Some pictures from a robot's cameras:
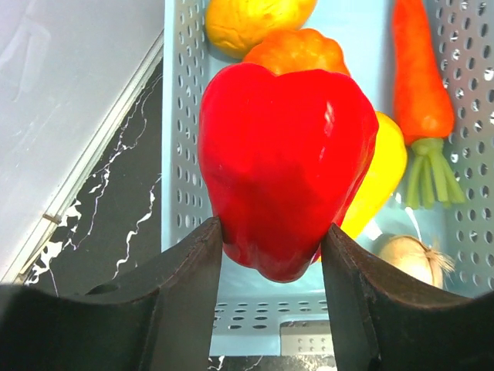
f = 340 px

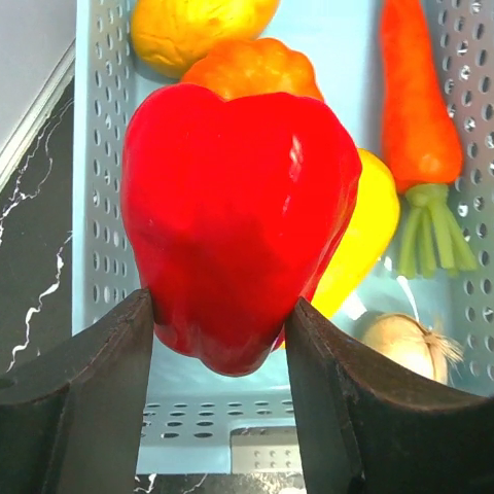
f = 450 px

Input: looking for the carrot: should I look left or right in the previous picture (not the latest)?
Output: right
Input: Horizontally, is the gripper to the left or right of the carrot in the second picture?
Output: left
